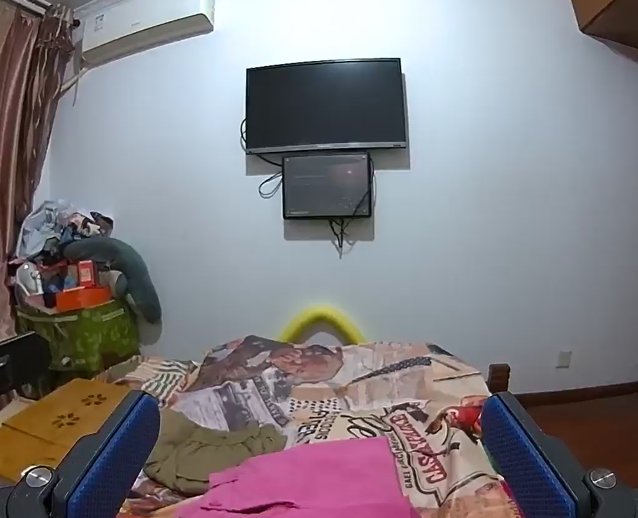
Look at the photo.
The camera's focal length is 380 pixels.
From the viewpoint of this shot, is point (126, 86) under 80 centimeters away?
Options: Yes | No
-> No
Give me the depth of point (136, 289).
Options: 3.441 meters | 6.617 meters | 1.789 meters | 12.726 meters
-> 1.789 meters
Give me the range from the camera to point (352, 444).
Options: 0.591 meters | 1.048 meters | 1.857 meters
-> 0.591 meters
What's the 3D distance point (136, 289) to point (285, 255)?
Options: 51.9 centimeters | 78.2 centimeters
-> 78.2 centimeters
